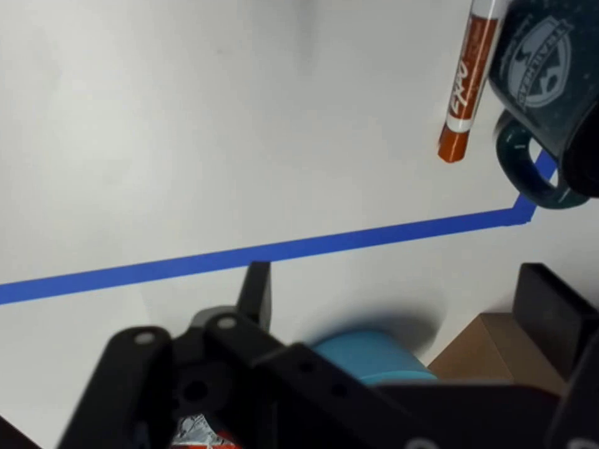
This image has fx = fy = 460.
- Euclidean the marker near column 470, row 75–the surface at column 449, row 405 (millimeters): 226
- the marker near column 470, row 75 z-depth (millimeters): 266
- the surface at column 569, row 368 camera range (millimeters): 129
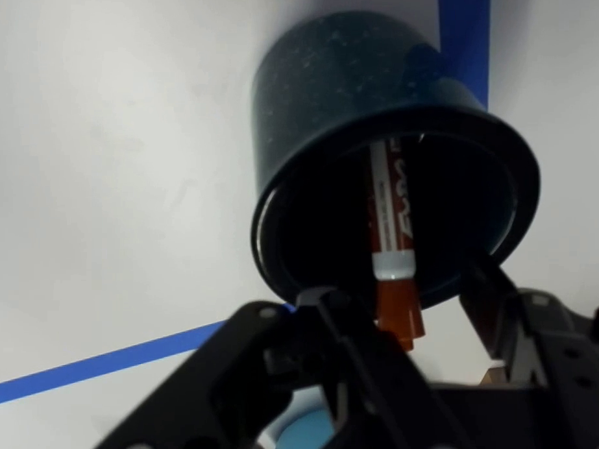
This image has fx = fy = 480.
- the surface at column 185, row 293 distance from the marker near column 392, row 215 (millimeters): 181
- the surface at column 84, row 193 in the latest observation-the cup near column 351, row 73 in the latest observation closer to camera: cup near column 351, row 73 in the latest observation
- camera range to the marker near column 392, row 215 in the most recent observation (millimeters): 184
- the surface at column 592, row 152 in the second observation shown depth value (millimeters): 276
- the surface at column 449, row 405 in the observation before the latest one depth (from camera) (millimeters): 90
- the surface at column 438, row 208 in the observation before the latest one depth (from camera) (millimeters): 385
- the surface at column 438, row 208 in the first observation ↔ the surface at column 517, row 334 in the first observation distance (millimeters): 238
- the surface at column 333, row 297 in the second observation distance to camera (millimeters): 128
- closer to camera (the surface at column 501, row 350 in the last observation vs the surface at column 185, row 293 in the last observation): surface at column 501, row 350 in the last observation
